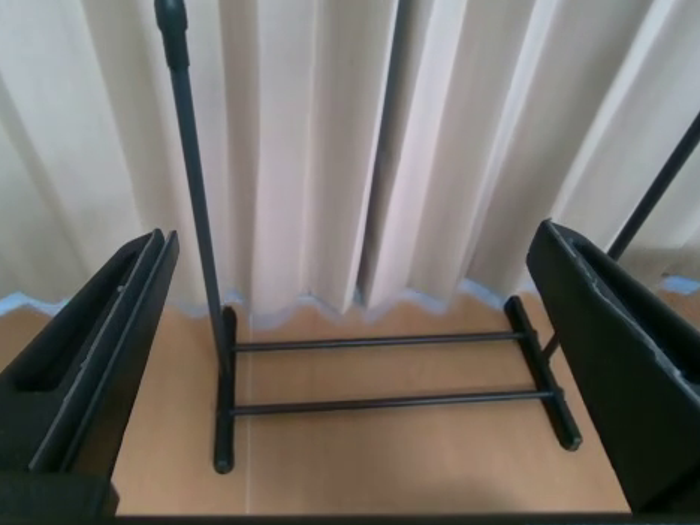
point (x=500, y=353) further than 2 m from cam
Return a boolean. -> False
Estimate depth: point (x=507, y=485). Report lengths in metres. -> Measured from the camera, point (x=507, y=485) is 1.04 m away.
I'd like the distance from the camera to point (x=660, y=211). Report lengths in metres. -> The estimated depth of point (x=660, y=211) from the camera is 1.24 m.
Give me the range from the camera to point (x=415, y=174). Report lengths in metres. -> In camera coordinates, point (x=415, y=174) has a depth of 1.01 m.
